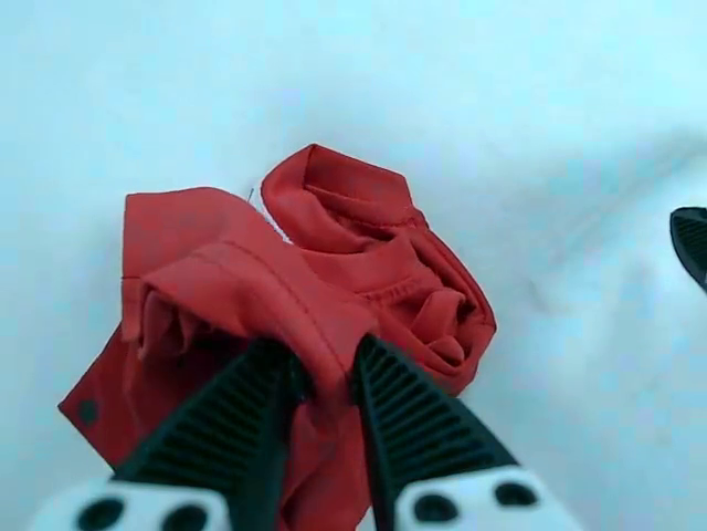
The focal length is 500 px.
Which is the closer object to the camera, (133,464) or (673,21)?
(133,464)

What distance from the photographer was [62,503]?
71 mm

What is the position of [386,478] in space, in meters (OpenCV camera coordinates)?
(0.007, 0.035, 0.081)

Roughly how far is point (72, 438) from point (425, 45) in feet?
0.712

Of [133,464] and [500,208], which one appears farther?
[500,208]

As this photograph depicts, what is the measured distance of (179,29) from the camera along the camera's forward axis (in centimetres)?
18.7

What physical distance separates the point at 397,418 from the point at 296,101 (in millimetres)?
130

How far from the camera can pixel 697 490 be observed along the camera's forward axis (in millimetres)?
188

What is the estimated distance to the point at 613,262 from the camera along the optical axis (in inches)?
7.15

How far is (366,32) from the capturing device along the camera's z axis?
0.593ft

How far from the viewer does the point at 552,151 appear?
0.179 metres

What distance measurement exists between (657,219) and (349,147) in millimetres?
112

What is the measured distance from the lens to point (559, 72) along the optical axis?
0.176 metres

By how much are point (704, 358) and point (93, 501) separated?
0.200 meters

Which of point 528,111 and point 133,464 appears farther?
point 528,111

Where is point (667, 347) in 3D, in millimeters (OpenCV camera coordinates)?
(118, 32, 183)

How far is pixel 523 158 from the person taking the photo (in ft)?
0.592

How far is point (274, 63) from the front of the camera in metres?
0.185

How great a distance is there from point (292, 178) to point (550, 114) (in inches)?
3.69

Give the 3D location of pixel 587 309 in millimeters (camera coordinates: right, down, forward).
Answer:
(89, 18, 184)

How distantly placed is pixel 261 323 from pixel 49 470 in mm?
173
